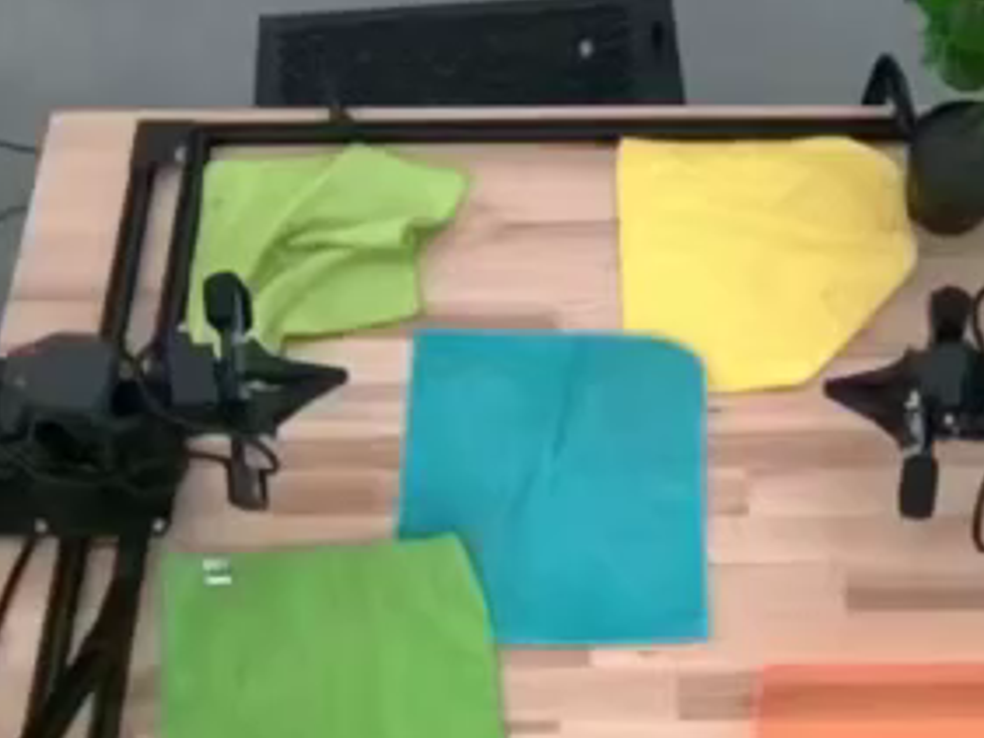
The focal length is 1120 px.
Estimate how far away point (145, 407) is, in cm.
84.5
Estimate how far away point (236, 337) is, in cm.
88.9
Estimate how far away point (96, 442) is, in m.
0.849
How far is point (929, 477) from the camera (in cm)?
87.1
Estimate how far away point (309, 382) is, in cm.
87.5
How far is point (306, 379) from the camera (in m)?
0.891
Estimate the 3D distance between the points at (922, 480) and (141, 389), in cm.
60.4
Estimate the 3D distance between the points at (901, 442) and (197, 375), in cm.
55.2
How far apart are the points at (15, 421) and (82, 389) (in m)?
0.109
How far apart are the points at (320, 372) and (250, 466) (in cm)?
9.1
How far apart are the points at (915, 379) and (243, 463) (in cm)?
54.3
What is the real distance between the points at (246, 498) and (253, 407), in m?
0.071
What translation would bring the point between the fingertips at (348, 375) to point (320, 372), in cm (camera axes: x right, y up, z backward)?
-2.0, 0.3, 0.9
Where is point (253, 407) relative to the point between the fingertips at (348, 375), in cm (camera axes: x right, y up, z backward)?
-6.6, -2.2, 3.2
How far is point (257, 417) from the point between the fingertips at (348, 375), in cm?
7.9
